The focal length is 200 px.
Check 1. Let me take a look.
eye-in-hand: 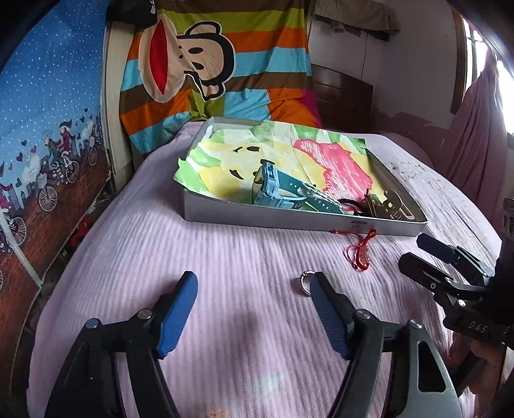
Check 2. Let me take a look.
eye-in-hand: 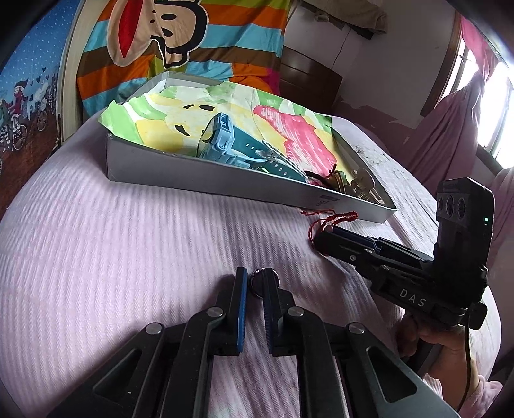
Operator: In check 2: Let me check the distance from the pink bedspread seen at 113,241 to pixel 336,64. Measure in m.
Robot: Approximately 1.952m
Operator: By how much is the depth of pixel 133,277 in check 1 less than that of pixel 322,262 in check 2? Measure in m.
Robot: 0.026m
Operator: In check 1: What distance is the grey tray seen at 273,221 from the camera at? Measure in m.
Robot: Approximately 0.186m
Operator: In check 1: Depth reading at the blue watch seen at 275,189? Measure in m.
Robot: Approximately 0.184m
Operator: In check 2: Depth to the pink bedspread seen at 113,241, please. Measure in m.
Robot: Approximately 0.077m
